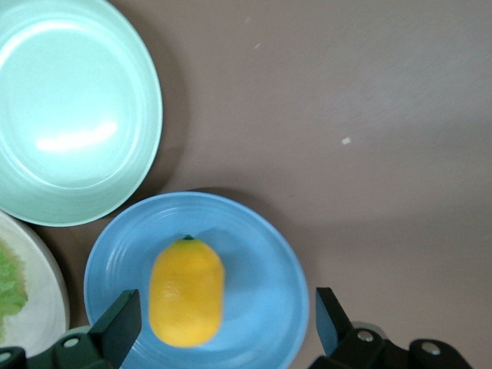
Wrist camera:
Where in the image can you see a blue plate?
column 261, row 254
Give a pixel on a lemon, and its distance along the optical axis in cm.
column 187, row 290, 21.9 cm
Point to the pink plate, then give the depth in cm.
There isn't a pink plate in this view.
